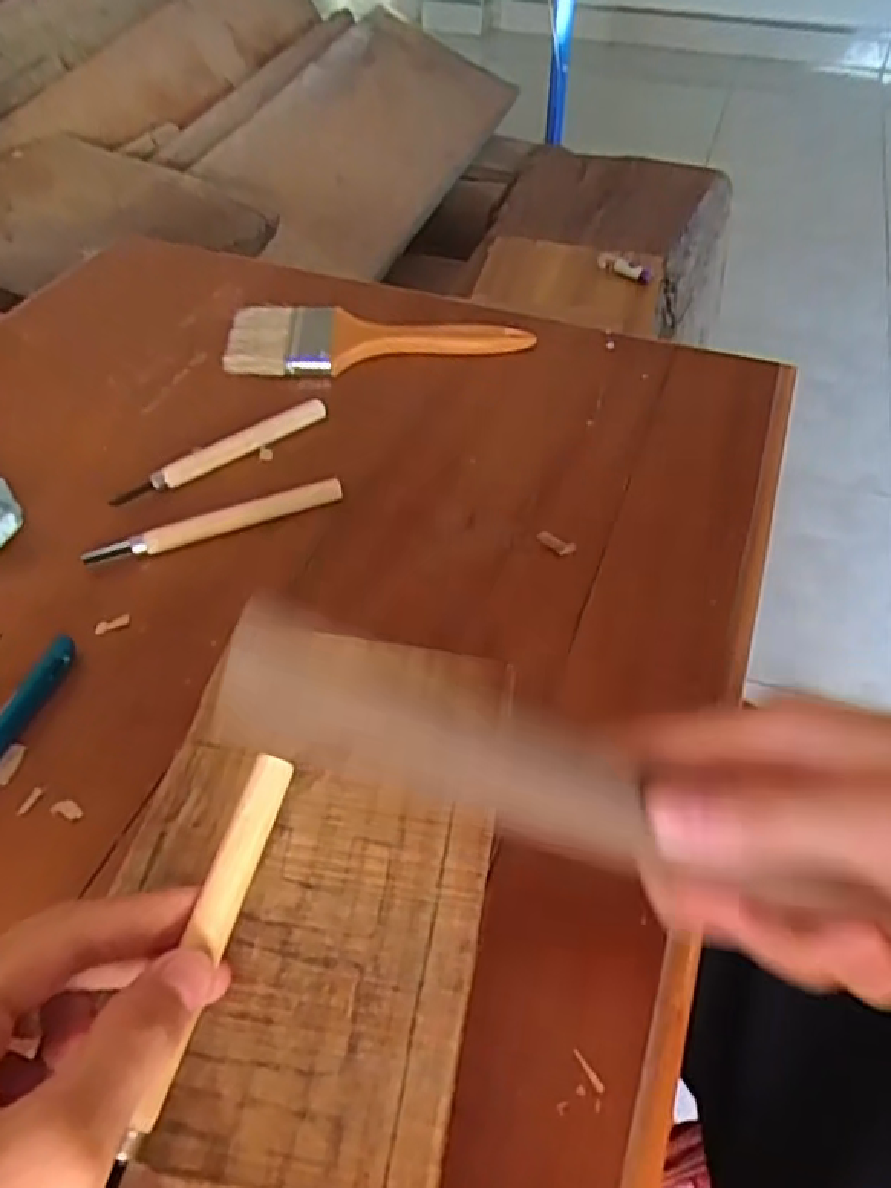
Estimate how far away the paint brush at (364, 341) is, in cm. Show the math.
Edge pixels: (227, 341), (537, 341)
True size parallel to the image plane ≈ 19.7 cm
Size in pixels = 537 - 227 = 310 px
Focal length ≈ 860 px
Depth = focal length × true size / size in pixels = 860 × 19.7 / 310 = 54.7 cm
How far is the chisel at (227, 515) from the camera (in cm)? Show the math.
Edge pixels: (82, 563), (342, 487)
True size parallel to the image plane ≈ 13.5 cm
Size in pixels = √((342 - 82)² + (563 - 487)²) = 271 px
Depth = focal length × true size / size in pixels = 860 × 13.5 / 271 = 42.8 cm
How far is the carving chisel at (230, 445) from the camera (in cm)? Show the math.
Edge pixels: (109, 503), (325, 407)
True size parallel to the image plane ≈ 12.9 cm
Size in pixels = √((325 - 109)² + (503 - 407)²) = 236 px
Depth = focal length × true size / size in pixels = 860 × 12.9 / 236 = 47.0 cm
